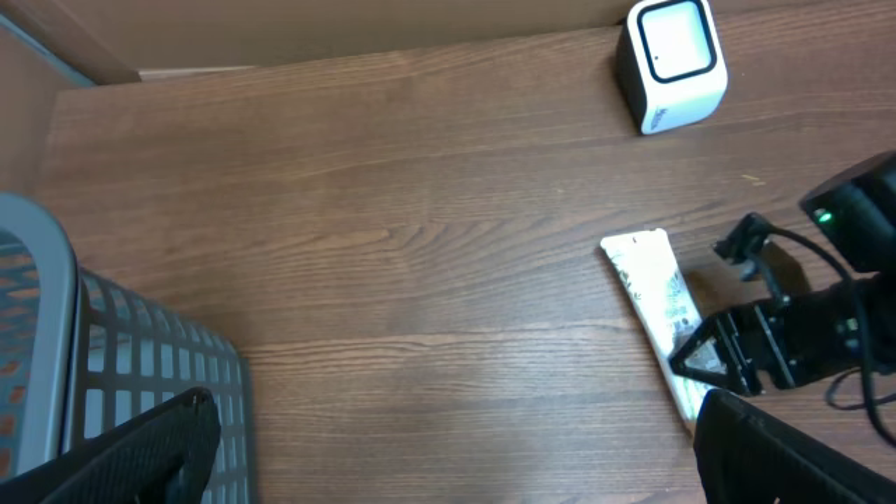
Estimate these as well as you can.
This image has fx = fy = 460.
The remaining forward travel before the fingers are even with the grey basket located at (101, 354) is 14 centimetres.
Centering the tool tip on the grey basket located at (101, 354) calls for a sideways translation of 21 centimetres to the left.
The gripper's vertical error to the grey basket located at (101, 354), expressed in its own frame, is 10 centimetres down.
